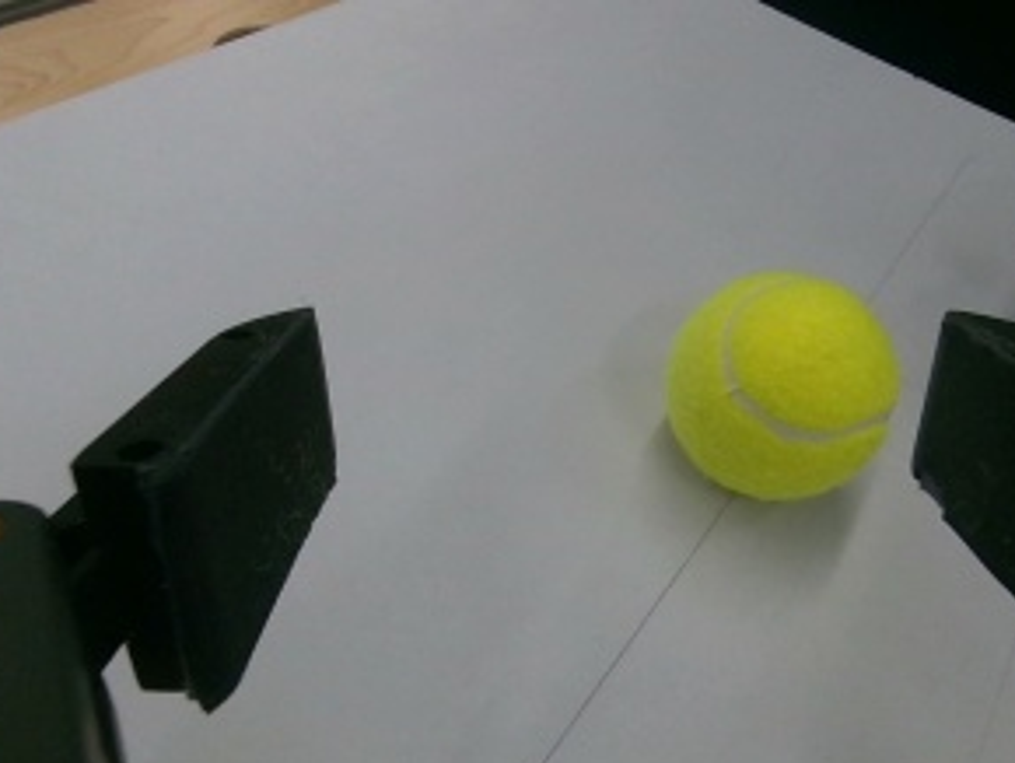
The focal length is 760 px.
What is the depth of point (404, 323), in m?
0.26
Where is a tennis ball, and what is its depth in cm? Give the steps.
Position in the image: (782, 397)
Edges: (670, 386), (897, 386)
Span in pixels = 897 - 670 = 227 px
Real span ≈ 6.1 cm
Depth = focal length · real span / span in pixels = 760 · 6.1 / 227 = 20.4 cm
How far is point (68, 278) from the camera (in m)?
0.25
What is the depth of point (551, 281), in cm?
28.5
